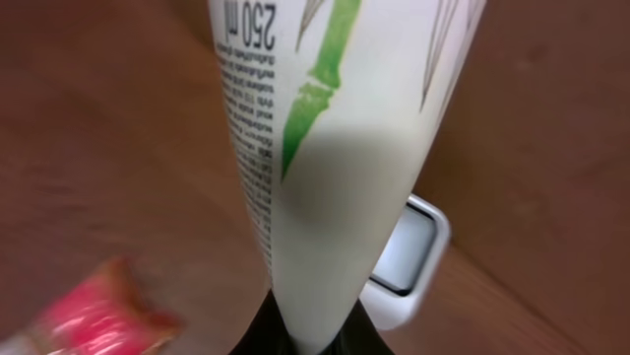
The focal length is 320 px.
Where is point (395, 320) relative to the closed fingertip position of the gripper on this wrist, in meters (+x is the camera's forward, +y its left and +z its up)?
(0.206, -0.079, -0.102)

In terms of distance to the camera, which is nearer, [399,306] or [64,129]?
[399,306]

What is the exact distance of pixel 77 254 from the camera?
30.6cm

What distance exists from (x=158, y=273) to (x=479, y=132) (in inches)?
13.31

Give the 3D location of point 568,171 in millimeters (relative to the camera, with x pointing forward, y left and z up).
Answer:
(268, -218, 4)

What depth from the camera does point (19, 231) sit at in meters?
0.305

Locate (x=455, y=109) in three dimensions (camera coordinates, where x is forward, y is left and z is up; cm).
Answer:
(29.9, -13.5, 6.2)

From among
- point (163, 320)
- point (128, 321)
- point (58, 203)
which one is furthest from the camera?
point (58, 203)

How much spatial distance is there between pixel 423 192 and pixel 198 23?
0.411 metres

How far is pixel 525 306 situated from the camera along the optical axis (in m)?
0.386

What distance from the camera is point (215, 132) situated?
403 millimetres

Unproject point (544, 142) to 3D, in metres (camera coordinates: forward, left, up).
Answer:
(0.266, -0.196, 0.028)

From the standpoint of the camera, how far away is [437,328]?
34.9cm

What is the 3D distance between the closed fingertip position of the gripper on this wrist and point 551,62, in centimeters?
24.7

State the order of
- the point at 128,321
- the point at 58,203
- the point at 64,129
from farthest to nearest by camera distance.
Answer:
the point at 64,129 → the point at 58,203 → the point at 128,321

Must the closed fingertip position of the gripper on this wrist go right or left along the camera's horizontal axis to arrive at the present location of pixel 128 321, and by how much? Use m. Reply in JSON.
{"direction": "left", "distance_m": 0.153}

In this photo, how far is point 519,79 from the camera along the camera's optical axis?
0.248 metres

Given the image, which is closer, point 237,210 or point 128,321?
point 128,321

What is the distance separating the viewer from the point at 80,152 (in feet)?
1.159

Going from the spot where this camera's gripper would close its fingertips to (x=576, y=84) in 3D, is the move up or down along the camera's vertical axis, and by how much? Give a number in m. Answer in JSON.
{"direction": "up", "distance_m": 0.101}

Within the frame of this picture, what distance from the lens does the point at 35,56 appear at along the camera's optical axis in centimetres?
39.8

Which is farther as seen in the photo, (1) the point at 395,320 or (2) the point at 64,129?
(2) the point at 64,129

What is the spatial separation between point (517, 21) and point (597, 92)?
0.075 meters

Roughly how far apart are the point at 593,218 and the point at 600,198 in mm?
24

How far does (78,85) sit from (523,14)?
470 mm

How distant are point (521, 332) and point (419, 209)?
214mm

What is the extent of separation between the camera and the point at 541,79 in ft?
0.782
